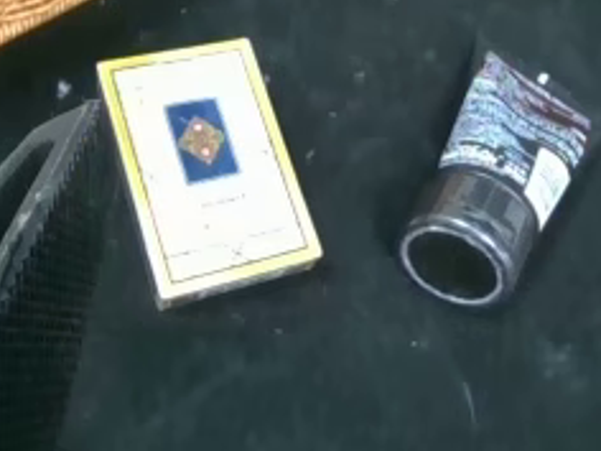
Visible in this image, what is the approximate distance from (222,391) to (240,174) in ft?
0.259

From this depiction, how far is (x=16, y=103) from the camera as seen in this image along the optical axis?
32.1 cm

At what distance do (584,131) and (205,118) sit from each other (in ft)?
0.560

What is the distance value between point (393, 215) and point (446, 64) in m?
0.080

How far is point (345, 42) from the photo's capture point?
359 millimetres

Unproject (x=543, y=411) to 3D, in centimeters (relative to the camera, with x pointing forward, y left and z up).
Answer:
(31.8, -9.4, -7.1)

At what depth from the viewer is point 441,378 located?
31.6cm

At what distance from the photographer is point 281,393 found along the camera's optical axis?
304mm

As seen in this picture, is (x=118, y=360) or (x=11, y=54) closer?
(x=118, y=360)

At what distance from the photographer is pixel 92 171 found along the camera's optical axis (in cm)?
11.2

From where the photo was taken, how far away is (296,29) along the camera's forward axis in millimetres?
355

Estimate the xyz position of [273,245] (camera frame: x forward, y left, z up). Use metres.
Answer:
(0.307, 0.009, -0.007)

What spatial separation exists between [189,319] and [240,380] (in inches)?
1.13

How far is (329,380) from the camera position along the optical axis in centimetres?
31.0

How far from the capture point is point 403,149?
34.9 centimetres

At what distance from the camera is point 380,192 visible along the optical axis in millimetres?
341

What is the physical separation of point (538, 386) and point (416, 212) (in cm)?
8.3

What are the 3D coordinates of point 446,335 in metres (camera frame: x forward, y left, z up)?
(0.324, -0.058, -0.042)

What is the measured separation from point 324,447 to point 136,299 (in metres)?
0.085
